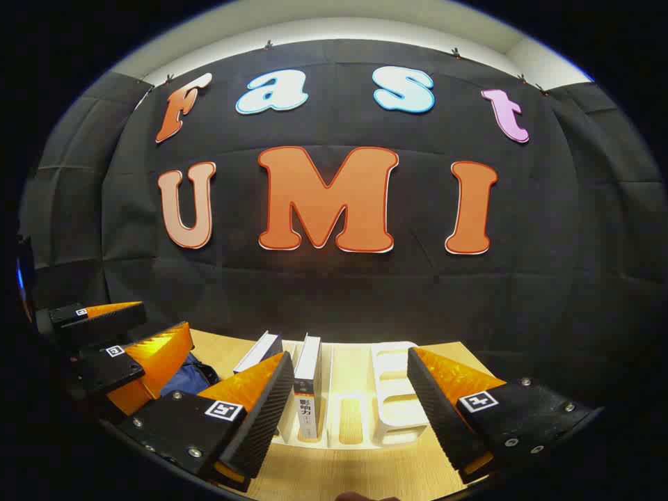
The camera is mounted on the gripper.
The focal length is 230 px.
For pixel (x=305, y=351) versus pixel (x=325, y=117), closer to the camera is pixel (x=305, y=351).
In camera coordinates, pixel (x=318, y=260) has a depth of 56.1cm.
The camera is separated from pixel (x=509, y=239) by 47.6cm.
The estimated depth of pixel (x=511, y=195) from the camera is 44.6cm.
